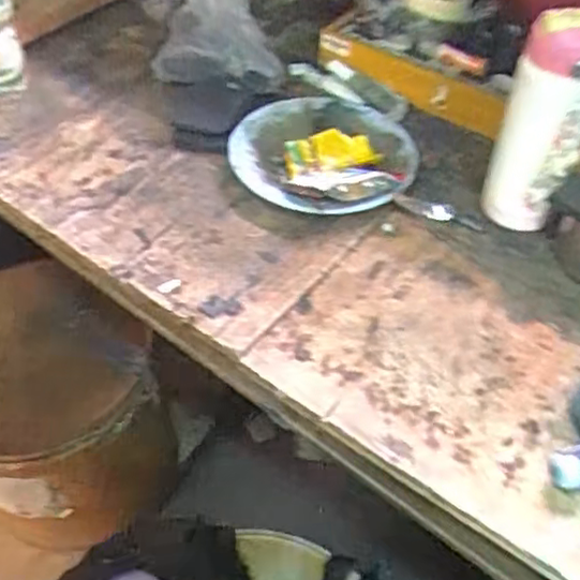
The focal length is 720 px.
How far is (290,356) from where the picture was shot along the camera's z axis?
620 millimetres

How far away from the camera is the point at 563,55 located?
0.613 m

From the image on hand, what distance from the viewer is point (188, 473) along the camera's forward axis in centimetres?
136.1

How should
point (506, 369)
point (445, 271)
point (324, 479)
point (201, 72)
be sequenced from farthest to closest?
point (324, 479), point (201, 72), point (445, 271), point (506, 369)

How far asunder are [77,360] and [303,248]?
22.02 inches

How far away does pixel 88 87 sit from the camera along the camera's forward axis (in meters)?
0.852

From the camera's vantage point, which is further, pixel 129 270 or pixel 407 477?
pixel 129 270

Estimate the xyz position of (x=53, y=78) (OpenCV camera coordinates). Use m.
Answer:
(-0.283, -0.253, 0.863)

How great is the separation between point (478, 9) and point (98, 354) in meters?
0.740

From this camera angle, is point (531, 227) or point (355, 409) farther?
point (531, 227)

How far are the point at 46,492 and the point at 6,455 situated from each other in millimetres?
100

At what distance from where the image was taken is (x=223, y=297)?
649 mm

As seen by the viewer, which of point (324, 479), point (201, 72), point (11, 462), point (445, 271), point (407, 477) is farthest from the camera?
point (324, 479)

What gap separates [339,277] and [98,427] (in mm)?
552

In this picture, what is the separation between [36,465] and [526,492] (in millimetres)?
752

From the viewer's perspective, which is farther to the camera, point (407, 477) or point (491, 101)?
point (491, 101)

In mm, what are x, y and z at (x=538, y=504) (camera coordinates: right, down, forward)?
(186, 160, 540)

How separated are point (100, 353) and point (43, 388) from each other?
0.095m

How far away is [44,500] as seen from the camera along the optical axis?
1.125 metres

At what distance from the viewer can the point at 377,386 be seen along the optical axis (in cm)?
60.4

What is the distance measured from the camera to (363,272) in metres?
0.688

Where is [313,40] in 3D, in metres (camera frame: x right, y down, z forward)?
(0.030, -0.319, 0.907)

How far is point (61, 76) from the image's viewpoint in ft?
2.844
